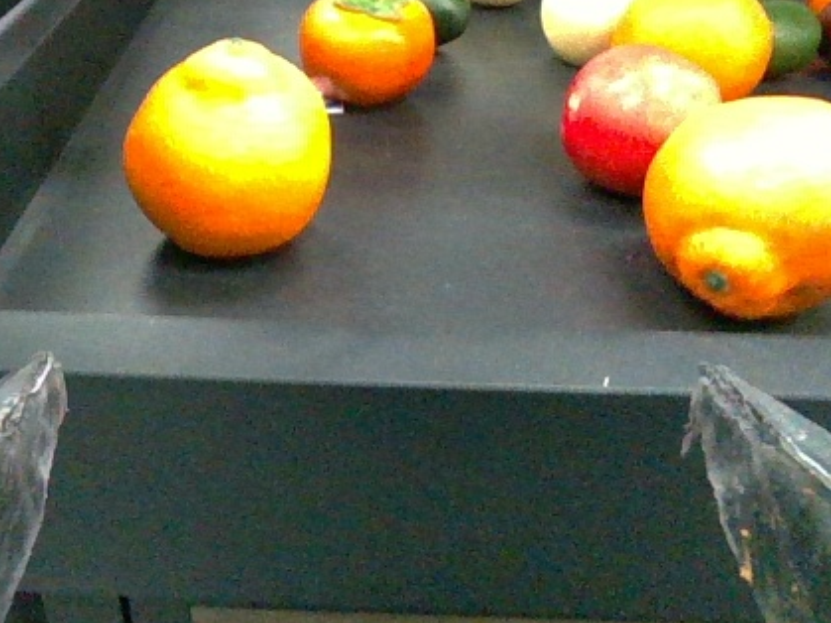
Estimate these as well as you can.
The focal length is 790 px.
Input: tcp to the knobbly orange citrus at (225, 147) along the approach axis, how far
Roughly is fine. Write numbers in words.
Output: twenty-one centimetres
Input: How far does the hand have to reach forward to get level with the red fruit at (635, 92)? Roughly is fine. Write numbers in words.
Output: twenty-eight centimetres
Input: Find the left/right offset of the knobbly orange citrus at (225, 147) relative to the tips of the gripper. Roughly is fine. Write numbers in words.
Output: left by four centimetres
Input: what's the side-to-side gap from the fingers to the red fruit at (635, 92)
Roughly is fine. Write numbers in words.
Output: right by fifteen centimetres
